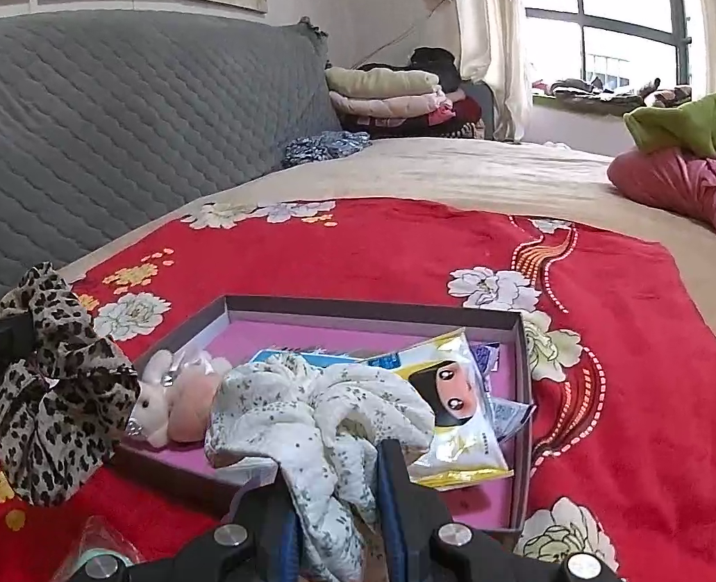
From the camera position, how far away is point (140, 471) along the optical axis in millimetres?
230

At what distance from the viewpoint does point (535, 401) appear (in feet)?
0.96

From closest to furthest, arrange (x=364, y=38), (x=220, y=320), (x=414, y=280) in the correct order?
(x=220, y=320) < (x=414, y=280) < (x=364, y=38)

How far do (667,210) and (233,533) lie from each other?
1060 mm

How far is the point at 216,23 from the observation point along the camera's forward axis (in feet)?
3.77

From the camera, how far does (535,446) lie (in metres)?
0.24

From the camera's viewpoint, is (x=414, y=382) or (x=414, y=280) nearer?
(x=414, y=382)

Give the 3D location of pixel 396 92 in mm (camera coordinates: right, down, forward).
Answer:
(175, -899, 1776)

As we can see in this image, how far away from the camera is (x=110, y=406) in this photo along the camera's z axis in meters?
0.15

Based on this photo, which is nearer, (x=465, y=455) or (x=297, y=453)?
(x=297, y=453)

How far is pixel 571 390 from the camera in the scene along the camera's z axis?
0.960 ft

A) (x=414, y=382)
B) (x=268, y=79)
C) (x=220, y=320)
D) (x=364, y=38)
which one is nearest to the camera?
(x=414, y=382)

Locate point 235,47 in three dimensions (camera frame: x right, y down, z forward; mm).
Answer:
(-386, -811, 1196)

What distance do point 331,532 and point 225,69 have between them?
1.35 m

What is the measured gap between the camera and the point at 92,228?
0.74 metres

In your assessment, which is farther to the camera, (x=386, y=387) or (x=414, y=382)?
(x=414, y=382)

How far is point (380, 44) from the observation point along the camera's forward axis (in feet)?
8.12

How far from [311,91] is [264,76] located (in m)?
0.33

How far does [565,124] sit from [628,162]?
186.2 cm

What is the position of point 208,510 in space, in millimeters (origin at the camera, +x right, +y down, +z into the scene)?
(-88, 128, 216)

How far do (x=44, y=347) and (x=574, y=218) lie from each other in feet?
2.60

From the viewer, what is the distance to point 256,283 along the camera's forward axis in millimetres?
517

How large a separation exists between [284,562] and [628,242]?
2.099 ft
